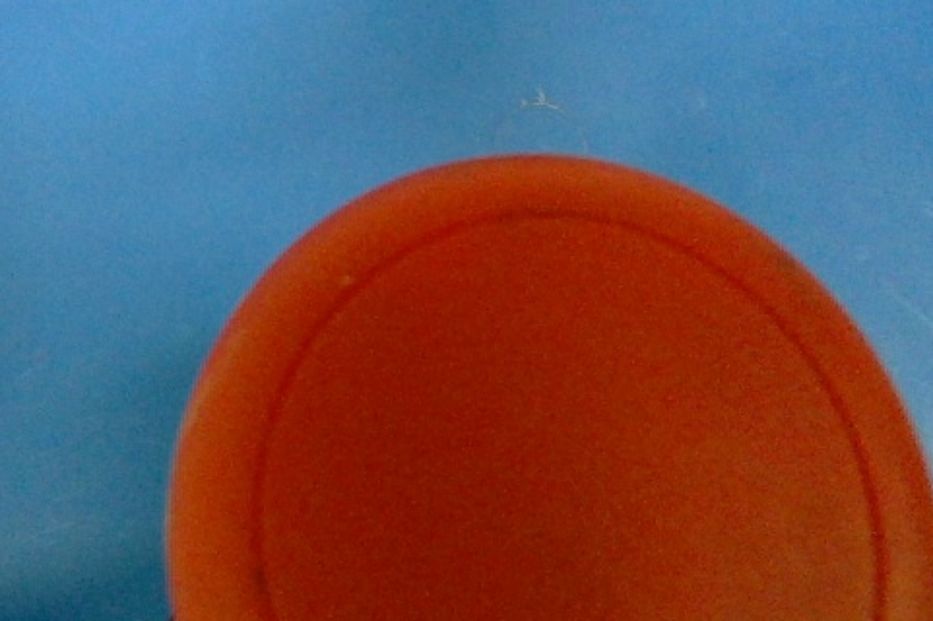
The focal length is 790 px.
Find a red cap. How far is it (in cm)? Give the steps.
Pixel: (561, 433)
Edges: (185, 421), (910, 421)
Span in the image = 910 − 185 = 725 px
Actual span ≈ 6.0 cm
Distance = focal length × actual span / span in the image = 790 × 6.0 / 725 = 6.5 cm
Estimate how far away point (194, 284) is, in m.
0.12
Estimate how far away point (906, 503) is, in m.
0.06
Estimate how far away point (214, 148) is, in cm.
12.6
